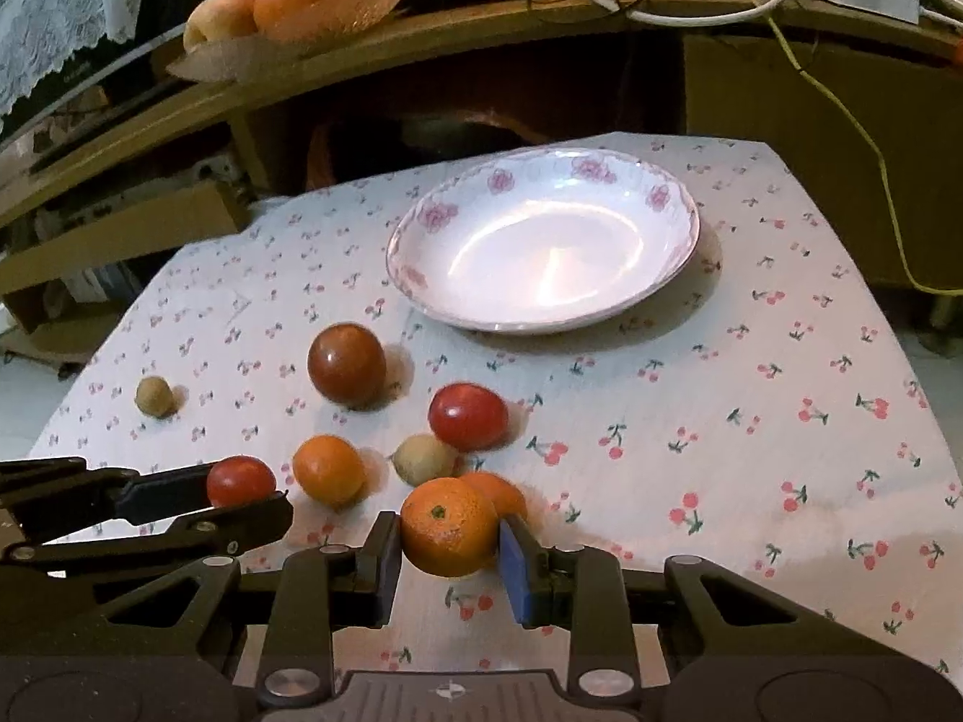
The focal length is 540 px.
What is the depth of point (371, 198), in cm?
43.2
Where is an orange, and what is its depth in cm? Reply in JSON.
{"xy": [448, 524], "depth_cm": 13.3}
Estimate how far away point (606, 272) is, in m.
0.286
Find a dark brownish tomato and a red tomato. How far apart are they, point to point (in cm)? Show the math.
Dark brownish tomato: at (347, 365), depth ≈ 25.5 cm
Red tomato: at (468, 417), depth ≈ 22.8 cm
Gap in the image plane ≈ 6.2 cm
Depth gap = 25.5 - 22.8 = 2.7 cm
Straight-line distance = sqrt(gap in the image plane^2 + depth gap^2) = sqrt(6.2^2 + 2.7^2) = 6.8 cm
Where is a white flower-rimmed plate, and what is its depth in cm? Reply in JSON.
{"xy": [421, 217], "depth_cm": 33.3}
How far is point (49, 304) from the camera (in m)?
0.792
